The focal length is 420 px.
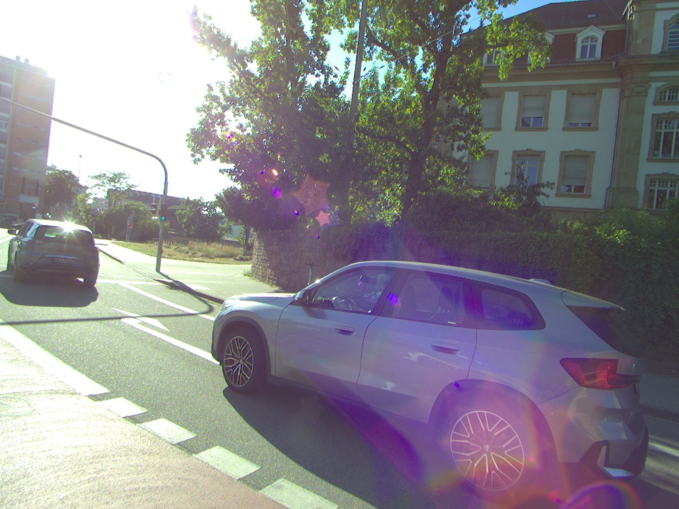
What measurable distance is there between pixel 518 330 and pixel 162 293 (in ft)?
39.0

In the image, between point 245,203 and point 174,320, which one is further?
point 245,203

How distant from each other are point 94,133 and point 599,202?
29.0 meters

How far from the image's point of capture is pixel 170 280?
16908mm

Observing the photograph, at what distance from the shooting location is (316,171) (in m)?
16.5

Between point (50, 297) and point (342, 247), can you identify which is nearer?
point (50, 297)

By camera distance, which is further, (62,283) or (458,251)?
(62,283)

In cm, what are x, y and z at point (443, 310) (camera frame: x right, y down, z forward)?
(120, 62, 482)

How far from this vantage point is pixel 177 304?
11.0m

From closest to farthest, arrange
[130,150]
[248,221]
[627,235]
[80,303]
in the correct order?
1. [627,235]
2. [80,303]
3. [130,150]
4. [248,221]

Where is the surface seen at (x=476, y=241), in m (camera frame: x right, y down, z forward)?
(3.42, -0.32, 10.43)

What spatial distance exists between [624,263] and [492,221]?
3.24m

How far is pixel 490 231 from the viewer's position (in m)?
10.8

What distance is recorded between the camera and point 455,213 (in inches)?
449

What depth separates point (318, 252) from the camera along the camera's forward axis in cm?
1504

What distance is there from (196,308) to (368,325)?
8.11 m

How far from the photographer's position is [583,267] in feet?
29.1

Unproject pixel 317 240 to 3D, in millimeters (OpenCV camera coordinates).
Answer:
(-780, -485, 15115)

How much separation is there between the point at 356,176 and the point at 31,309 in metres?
10.00

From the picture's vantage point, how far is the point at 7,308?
759 cm

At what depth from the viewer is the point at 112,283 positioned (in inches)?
534

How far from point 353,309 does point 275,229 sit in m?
16.6

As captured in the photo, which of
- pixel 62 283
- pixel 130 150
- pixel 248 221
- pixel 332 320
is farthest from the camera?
pixel 248 221
